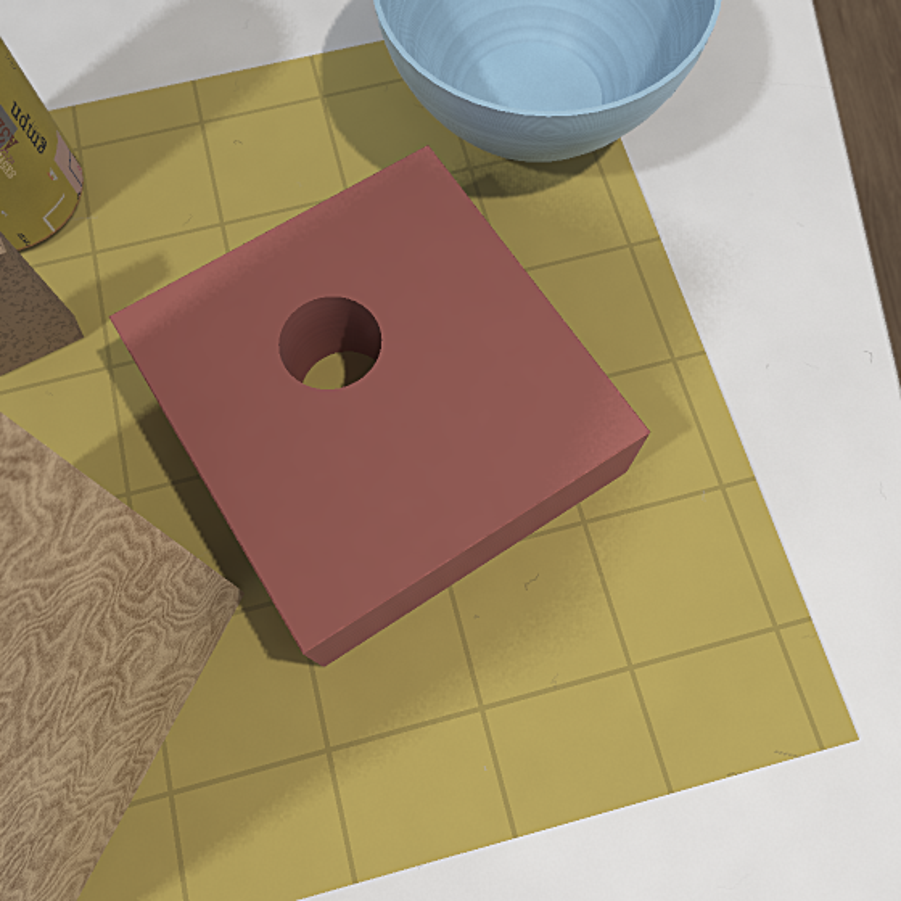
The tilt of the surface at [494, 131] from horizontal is 77 deg.
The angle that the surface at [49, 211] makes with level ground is 90 deg.
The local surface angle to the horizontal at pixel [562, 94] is 0 deg.
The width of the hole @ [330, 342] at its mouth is 30 mm.
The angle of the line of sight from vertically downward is 19 deg.
